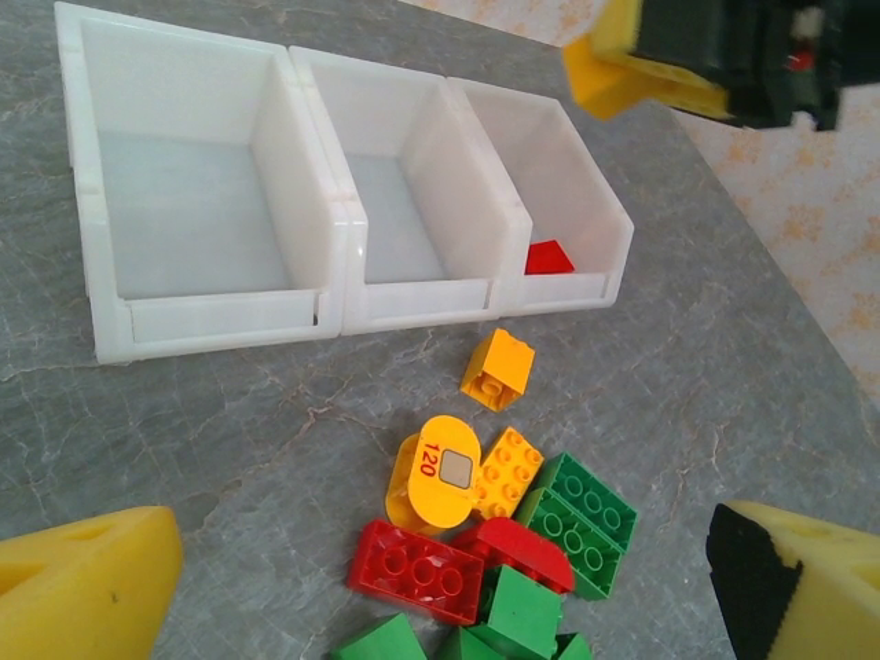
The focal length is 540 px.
Query: If the gripper moved sideways into the yellow brick near (512, 464), which side of the gripper, right or left, would lead into the contact, as the camera sees it?
A. left B. right
Result: B
Query: Is 'go right' good advice for getting the gripper to the green plastic brick near (594, 557), judging by the camera view?
A. no B. yes
Result: B
